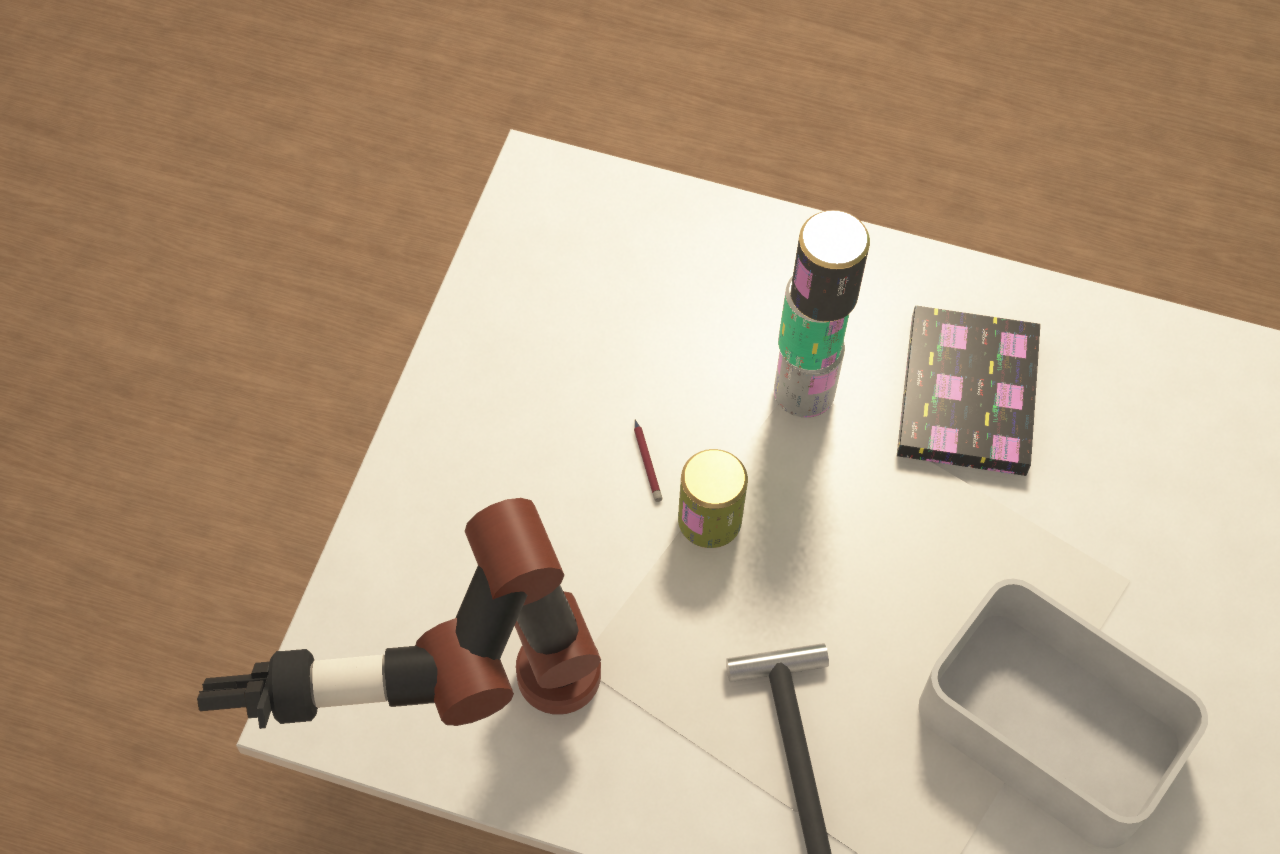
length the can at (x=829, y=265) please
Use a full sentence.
The longest side of the can at (x=829, y=265) is approximately 0.4 feet.

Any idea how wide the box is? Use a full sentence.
The box measures 0.5 feet across.

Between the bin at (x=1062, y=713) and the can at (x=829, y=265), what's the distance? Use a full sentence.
The bin at (x=1062, y=713) and the can at (x=829, y=265) sit about 1.8 feet from each other.

